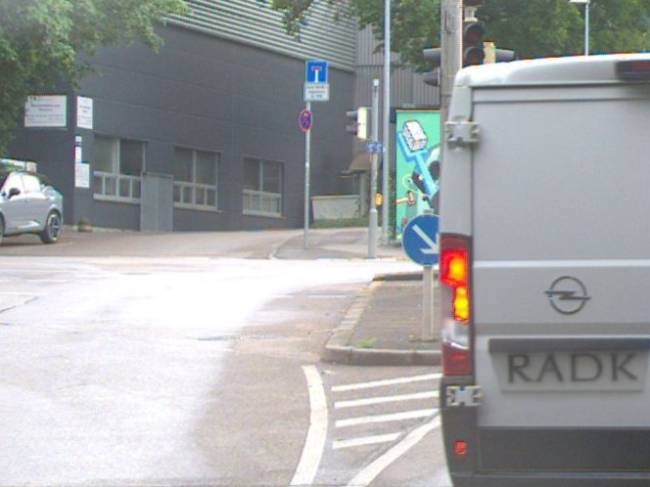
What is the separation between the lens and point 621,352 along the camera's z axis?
13659 mm

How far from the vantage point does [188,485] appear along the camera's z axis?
18.0 meters

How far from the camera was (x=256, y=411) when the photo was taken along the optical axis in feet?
73.5

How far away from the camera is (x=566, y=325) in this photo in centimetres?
1372

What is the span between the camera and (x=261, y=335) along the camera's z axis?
29719mm
